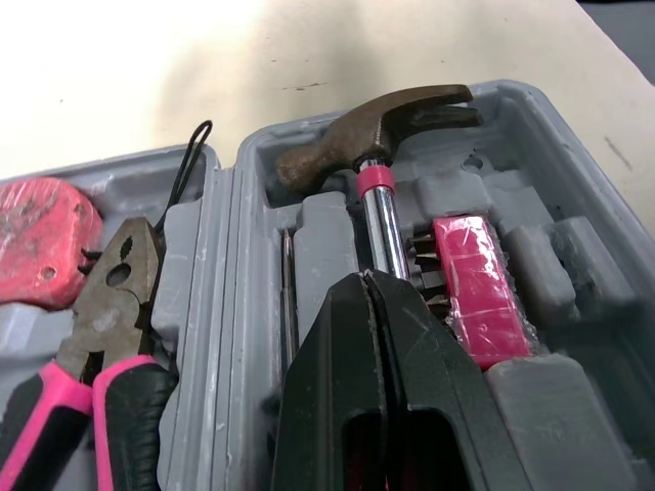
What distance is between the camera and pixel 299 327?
0.110 metres

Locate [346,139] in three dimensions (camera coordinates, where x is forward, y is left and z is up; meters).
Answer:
(0.136, -0.005, 0.036)

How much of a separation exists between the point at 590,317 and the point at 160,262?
0.421 ft

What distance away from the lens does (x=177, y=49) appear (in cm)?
25.8

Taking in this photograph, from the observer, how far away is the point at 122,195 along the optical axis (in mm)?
165

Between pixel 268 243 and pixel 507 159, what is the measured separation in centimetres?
9.1

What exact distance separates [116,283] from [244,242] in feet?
0.146

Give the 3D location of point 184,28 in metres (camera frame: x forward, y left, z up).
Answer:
(0.273, 0.100, 0.149)

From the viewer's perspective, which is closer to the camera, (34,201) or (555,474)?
(555,474)

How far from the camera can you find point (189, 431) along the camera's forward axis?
97 mm

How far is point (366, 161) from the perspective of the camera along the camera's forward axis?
13.1cm

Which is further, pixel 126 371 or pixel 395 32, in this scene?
pixel 395 32

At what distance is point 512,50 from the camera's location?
191 mm

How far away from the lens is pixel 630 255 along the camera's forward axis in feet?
0.338

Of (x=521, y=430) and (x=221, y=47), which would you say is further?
(x=221, y=47)

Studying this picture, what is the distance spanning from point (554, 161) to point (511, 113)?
0.028m

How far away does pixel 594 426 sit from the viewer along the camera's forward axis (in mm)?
81

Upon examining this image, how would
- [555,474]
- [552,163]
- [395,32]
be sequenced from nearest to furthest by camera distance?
[555,474]
[552,163]
[395,32]

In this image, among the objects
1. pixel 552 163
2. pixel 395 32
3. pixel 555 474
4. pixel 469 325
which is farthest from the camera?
pixel 395 32

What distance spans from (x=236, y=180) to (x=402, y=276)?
0.237 feet

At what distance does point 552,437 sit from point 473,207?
0.224 ft

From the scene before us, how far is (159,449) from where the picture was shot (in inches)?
3.78

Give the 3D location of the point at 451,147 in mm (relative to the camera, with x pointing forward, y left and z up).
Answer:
(152, -46, 37)
